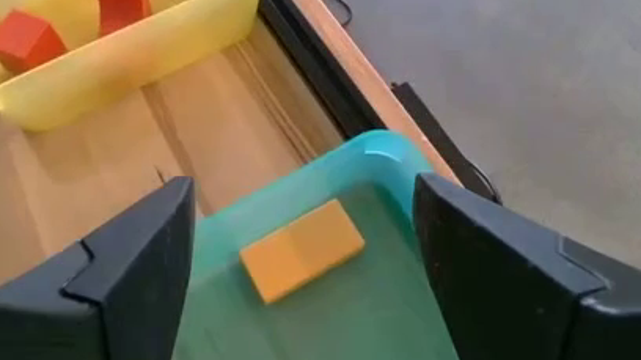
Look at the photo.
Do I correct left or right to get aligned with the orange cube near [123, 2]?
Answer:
My answer: left.
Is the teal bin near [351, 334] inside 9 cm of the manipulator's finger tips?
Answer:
No
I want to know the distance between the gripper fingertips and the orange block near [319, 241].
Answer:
Looks like 17.0 cm.
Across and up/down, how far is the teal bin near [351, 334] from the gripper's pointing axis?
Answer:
Go 3.5 cm right and 14.6 cm down.
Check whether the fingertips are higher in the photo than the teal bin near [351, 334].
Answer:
Yes.
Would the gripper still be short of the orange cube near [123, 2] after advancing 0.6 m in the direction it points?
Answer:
No
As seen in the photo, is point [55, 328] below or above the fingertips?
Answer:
In the photo, point [55, 328] is below the fingertips.
